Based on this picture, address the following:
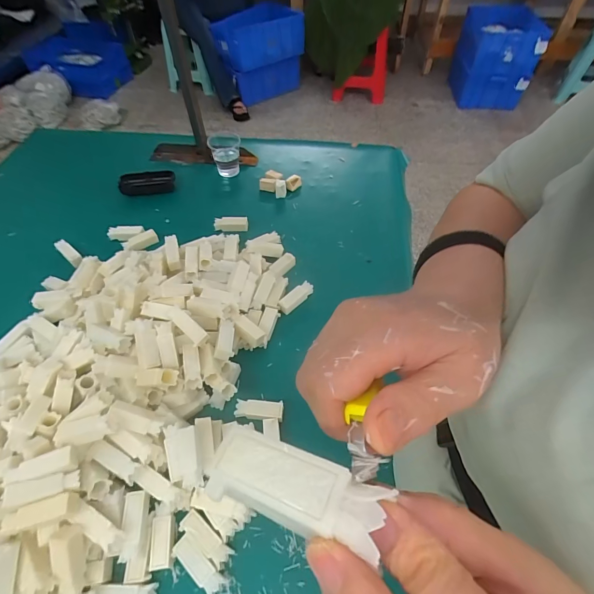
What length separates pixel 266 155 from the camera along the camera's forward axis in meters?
0.798

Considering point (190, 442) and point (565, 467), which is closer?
point (565, 467)

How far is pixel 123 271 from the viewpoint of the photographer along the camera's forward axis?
0.565 meters

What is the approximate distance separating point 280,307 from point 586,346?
419mm

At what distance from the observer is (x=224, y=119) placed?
2124 mm

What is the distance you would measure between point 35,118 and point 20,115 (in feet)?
0.218

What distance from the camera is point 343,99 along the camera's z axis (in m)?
2.165

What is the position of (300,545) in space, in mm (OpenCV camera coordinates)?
(4, 268, 378)

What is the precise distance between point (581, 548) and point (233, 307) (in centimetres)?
42.9

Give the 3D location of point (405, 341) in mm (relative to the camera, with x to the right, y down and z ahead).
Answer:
(46, 19, 148)

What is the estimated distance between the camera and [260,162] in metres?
0.788

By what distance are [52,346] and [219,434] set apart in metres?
0.279

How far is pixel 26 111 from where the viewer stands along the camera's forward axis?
1908mm

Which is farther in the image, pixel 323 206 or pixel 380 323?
pixel 323 206

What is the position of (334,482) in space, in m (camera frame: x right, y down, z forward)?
(0.012, 0.058, 0.110)

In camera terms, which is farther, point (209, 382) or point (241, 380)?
point (241, 380)

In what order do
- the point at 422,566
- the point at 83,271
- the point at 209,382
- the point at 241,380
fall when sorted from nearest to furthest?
1. the point at 422,566
2. the point at 209,382
3. the point at 241,380
4. the point at 83,271

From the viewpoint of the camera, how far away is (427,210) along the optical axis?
1.735m

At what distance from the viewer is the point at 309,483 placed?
111mm

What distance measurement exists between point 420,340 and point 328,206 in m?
0.609

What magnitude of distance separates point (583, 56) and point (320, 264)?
91.71 inches

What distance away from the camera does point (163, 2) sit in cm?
56.3

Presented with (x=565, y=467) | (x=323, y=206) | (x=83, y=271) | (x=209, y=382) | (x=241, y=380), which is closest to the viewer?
(x=565, y=467)
